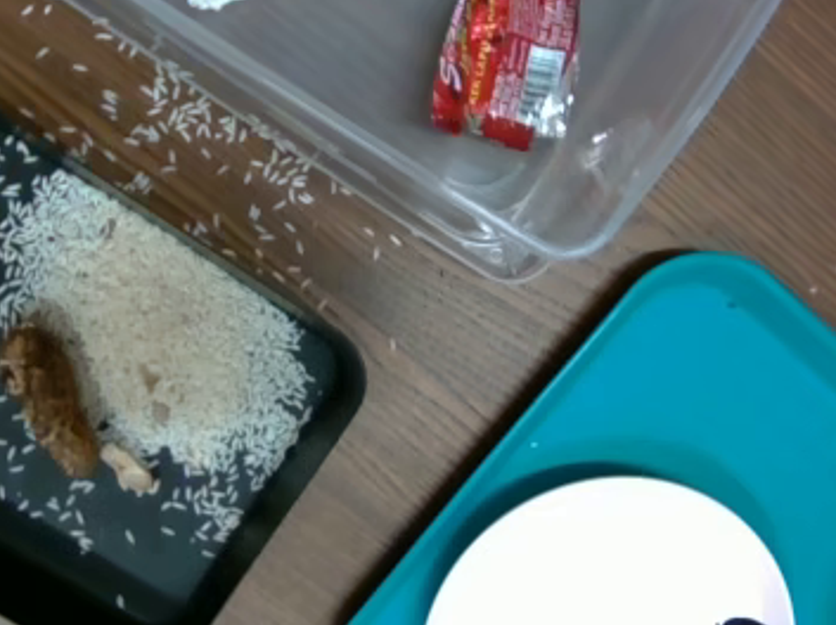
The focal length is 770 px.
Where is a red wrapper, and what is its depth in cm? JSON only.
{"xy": [510, 43], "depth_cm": 32.1}
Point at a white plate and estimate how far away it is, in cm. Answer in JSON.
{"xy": [588, 595], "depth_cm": 38.7}
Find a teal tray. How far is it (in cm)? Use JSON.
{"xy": [714, 396], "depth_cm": 37.8}
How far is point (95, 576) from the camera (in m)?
0.373
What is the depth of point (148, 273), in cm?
34.9
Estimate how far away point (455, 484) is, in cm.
37.9
